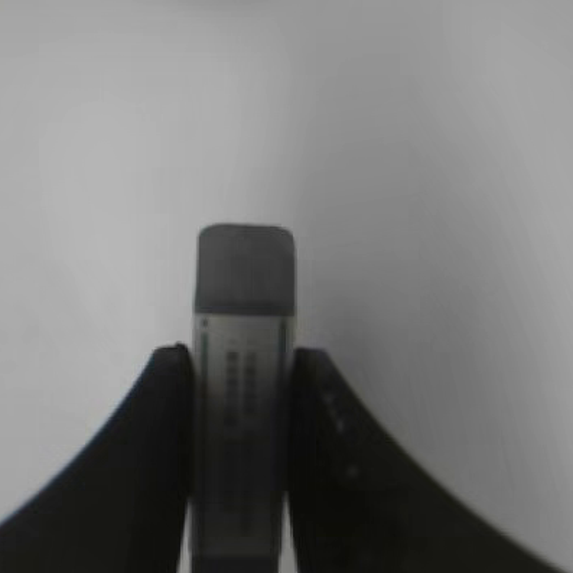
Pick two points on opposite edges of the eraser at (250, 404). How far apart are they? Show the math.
Actual size ≈ 1.4 cm
Edge pixels: (196, 402), (286, 406)
Size in pixels = √((286 - 196)² + (406 - 402)²) = 90 px
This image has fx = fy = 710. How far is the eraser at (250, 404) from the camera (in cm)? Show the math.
Distance from the camera = focal length · actual size / size in pixels = 710 · 1.4 / 90 = 11.0 cm
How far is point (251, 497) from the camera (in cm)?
11.2
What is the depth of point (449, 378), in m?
0.275
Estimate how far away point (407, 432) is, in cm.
27.5
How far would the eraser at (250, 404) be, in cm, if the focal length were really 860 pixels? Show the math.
Distance from the camera = focal length · actual size / size in pixels = 860 · 1.4 / 90 = 13.4 cm
